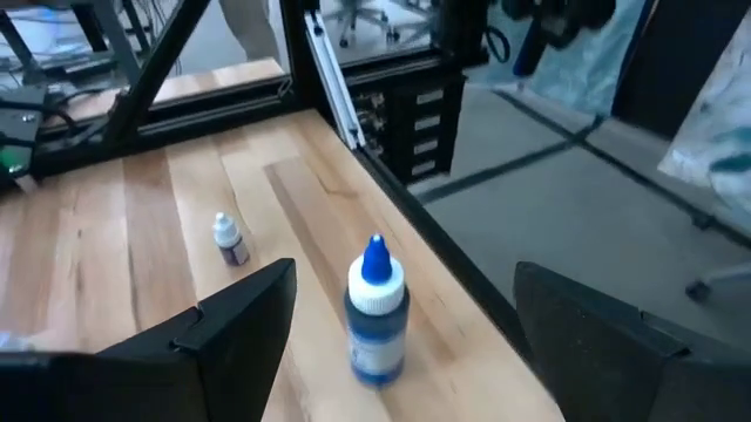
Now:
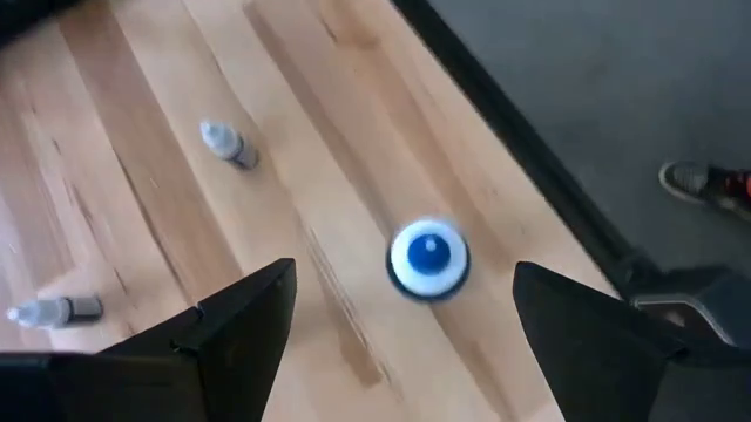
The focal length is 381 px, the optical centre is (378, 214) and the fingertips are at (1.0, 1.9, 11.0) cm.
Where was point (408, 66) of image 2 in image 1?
[378, 211]
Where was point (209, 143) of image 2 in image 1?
[217, 228]
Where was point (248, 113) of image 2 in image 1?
[249, 228]
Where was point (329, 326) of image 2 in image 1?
[281, 404]
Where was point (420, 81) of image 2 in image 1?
[385, 221]
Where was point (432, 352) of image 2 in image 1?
out of view
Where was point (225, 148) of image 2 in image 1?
[227, 237]
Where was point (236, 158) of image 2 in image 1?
[232, 249]
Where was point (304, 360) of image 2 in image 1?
out of view
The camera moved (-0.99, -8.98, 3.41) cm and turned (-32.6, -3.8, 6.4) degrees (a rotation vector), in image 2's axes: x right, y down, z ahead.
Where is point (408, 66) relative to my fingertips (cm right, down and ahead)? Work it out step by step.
Same point in image 1: (378, 211)
Lens distortion: small
With the camera's turn undone = (378, 211) rotated by (32.6, 3.8, -6.4) degrees = (392, -35)
Shift in y = -35 - 66 = -101 px
Pixels from centre = -35 - 214 = -249 px
Depth = (focal length * move down - pixels from centre * move ahead) / shift = (381 * (-8.98) - (-249) * 3.41) / (-101) = (-3421.38 - (-849.09)) / (-101) = -2572.29 / (-101) = 25.5 cm
Right of the camera = (x - centre x) * depth / focal length = (408 - 378) * 25.5 / 381 = 2.0 cm
Down from the camera = (y - centre y) * depth / focal length = (66 - 214) * 25.5 / 381 = -9.9 cm
Offset = (right, down, depth) - fingertips = (2.0, -9.9, 25.5) - (1.0, 1.9, 11.0) = (1.0, -11.8, 14.5) cm
Between the fingers? no
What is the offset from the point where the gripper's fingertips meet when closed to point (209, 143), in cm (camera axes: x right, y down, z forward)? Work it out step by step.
Same point in image 1: (217, 228)
Lens distortion: small
With the camera's turn undone = (217, 228) rotated by (32.6, 3.8, -6.4) degrees = (216, 14)
Shift in y = 14 - 143 = -129 px
Pixels from centre = 14 - 214 = -200 px
Depth = (focal length * move down - pixels from centre * move ahead) / shift = (381 * (-8.98) - (-200) * 3.41) / (-129) = (-3421.38 - (-682)) / (-129) = -2739.38 / (-129) = 21.2 cm
Right of the camera = (x - centre x) * depth / focal length = (209 - 378) * 21.2 / 381 = -9.4 cm
Down from the camera = (y - centre y) * depth / focal length = (143 - 214) * 21.2 / 381 = -4.0 cm
Offset = (right, down, depth) - fingertips = (-9.4, -4.0, 21.2) - (1.0, 1.9, 11.0) = (-10.4, -5.9, 10.2) cm
Between the fingers? no
